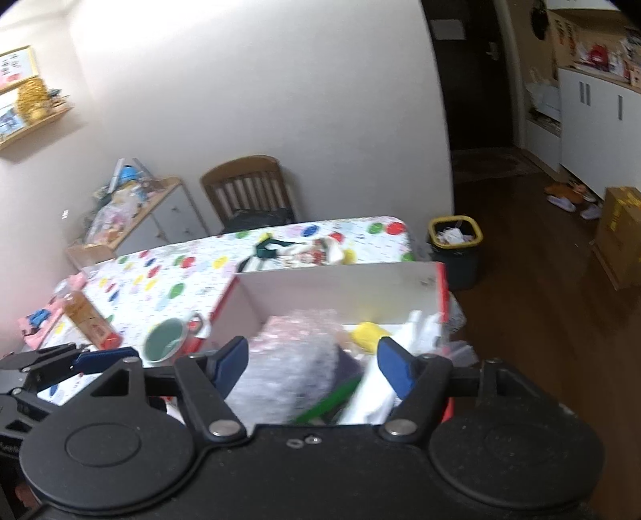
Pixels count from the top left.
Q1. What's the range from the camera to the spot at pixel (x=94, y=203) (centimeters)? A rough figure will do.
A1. 107 cm

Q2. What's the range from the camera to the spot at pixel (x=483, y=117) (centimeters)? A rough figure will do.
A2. 211 cm

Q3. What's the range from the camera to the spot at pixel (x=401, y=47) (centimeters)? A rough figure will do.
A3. 84 cm

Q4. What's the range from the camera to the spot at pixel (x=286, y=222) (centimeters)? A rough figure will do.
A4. 123 cm

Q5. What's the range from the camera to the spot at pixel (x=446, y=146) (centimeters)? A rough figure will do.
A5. 107 cm

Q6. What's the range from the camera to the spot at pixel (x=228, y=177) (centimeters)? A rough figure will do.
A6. 126 cm

